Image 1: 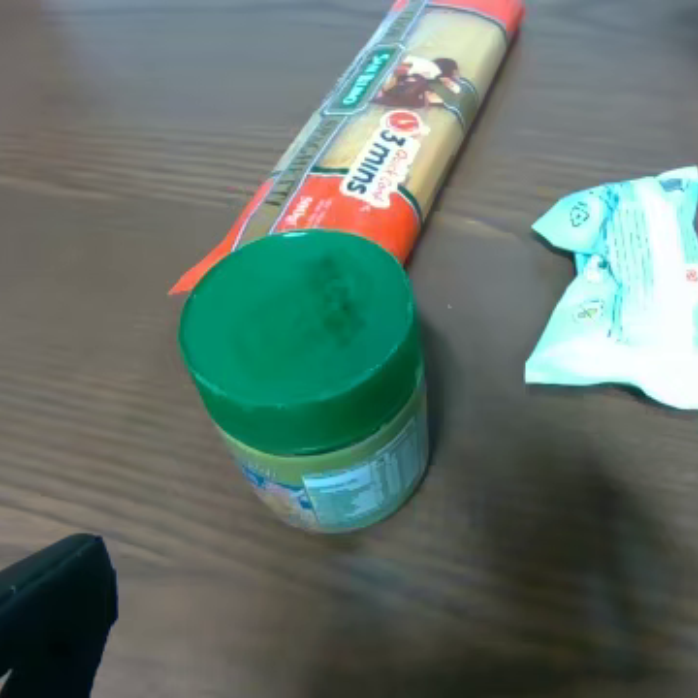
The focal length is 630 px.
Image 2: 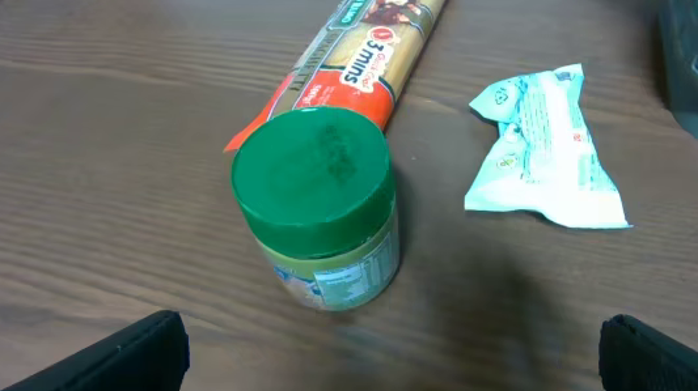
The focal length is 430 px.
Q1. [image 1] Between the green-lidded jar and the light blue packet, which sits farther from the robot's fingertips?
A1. light blue packet

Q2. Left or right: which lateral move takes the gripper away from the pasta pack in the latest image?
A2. right

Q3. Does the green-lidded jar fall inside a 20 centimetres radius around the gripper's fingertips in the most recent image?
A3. yes

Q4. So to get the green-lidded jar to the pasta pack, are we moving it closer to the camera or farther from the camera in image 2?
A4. farther

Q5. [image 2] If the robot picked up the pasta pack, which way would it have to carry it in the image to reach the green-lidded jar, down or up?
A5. down

